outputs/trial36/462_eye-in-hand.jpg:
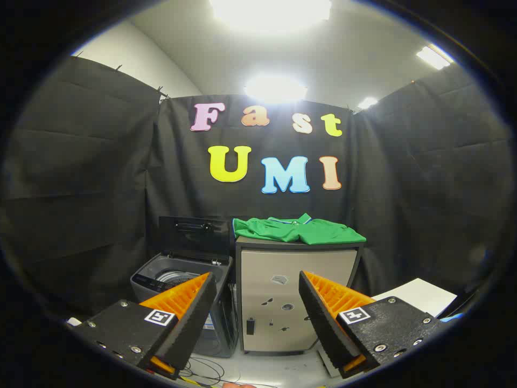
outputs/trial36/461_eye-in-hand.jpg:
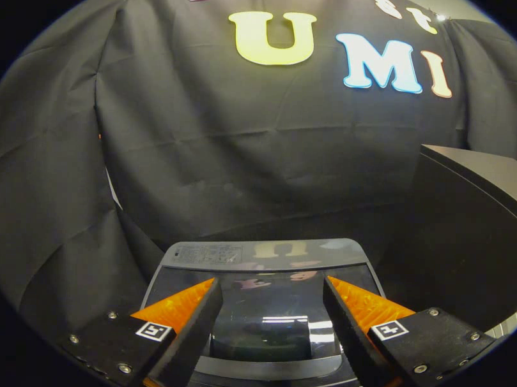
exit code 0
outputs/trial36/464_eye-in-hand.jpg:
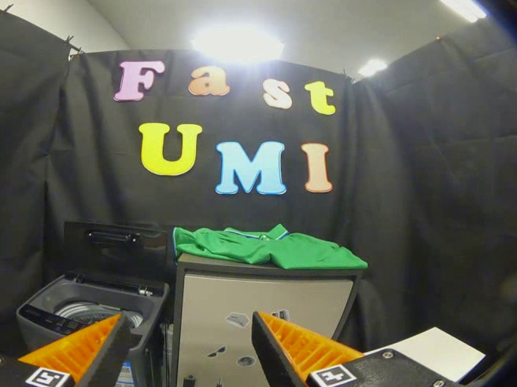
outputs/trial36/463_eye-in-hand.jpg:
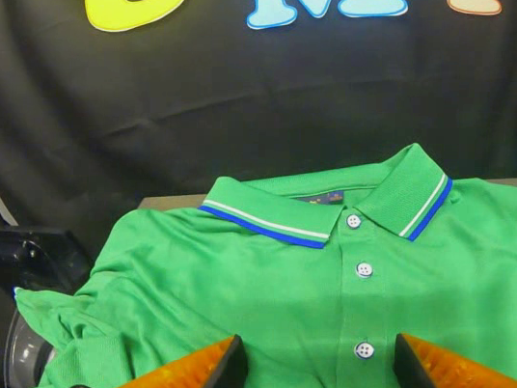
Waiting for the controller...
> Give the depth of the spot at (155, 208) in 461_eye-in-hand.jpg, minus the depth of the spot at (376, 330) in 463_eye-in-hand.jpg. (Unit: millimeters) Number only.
533
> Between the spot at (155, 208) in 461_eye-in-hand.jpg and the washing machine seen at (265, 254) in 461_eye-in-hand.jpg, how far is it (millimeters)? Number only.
495
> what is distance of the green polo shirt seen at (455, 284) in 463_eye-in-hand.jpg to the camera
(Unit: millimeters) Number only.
149
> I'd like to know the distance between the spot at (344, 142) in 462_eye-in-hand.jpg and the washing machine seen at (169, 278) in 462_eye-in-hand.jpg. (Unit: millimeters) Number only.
1641
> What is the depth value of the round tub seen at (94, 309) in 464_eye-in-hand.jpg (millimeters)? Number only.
630
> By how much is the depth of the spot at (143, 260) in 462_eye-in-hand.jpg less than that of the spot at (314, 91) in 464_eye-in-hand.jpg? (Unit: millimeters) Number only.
503
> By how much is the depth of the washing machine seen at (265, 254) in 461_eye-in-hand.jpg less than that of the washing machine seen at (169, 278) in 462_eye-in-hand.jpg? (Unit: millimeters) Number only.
334
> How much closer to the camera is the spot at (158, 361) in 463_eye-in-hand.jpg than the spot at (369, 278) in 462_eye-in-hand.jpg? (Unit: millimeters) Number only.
753
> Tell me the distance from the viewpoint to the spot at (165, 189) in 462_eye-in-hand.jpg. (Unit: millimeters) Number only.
1137
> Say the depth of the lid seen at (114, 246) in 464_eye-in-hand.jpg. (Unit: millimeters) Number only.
673
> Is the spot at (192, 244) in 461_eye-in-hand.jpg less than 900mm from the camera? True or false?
True.
